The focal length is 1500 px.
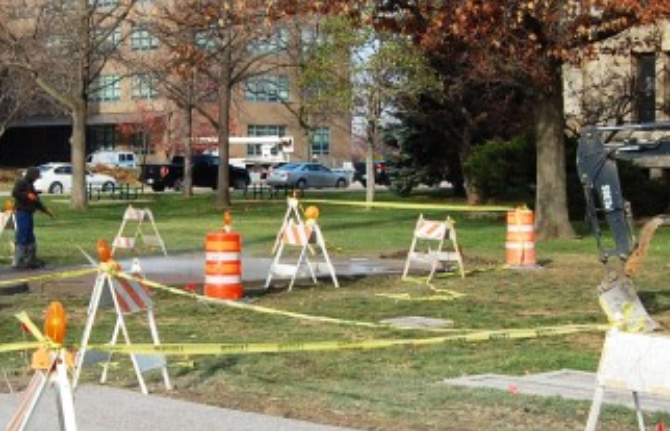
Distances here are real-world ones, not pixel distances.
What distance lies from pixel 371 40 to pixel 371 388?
3837 centimetres

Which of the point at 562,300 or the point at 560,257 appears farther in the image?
the point at 560,257

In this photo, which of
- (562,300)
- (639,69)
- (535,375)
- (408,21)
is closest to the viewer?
(535,375)

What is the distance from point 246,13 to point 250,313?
44.8 feet

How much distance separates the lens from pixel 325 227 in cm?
3714

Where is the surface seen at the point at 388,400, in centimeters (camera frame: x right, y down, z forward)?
(41, 143, 1162)

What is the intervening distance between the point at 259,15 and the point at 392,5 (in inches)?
107

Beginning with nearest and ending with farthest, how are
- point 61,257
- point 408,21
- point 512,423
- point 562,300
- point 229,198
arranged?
point 512,423
point 562,300
point 61,257
point 408,21
point 229,198

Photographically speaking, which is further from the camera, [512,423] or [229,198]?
[229,198]

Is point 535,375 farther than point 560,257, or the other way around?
point 560,257

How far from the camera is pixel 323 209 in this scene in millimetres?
49571

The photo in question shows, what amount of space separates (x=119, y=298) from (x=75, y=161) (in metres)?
38.2

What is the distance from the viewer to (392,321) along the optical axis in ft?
55.5

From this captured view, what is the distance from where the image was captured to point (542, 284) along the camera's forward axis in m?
21.7

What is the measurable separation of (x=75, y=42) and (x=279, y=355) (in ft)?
119

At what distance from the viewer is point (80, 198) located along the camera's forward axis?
4913 cm

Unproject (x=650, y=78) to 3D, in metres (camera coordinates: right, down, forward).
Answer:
(9.03, -3.94, 43.76)

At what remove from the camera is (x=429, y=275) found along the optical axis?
877 inches

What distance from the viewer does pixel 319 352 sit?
14.2m

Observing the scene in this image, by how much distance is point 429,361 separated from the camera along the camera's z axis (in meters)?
13.8

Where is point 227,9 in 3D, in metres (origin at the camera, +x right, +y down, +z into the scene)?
(-2.22, -4.27, 30.98)

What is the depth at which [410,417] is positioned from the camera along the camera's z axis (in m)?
10.9

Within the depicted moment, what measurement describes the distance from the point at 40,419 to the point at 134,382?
262 cm
